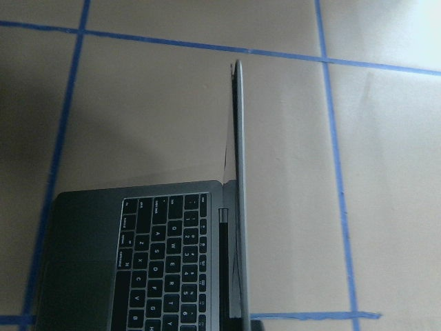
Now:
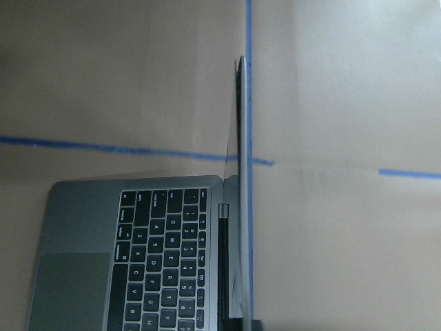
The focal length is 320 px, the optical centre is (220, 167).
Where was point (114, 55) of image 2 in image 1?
hidden
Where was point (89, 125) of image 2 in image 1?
hidden
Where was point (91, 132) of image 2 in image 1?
hidden
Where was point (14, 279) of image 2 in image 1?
out of view
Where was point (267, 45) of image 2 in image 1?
[357, 169]
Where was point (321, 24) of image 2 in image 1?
[408, 136]
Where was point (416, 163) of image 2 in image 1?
out of view
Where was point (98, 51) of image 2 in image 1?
hidden
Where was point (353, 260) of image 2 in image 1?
out of view
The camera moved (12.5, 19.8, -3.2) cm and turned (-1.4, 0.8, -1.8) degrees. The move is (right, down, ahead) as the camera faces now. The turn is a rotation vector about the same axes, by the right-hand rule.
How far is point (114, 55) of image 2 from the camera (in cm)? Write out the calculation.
Same point in image 1: hidden, so can't triangulate
Estimated depth: about 46.4 cm
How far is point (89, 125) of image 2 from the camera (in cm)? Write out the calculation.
Same point in image 1: hidden, so can't triangulate
Estimated depth: about 42.5 cm
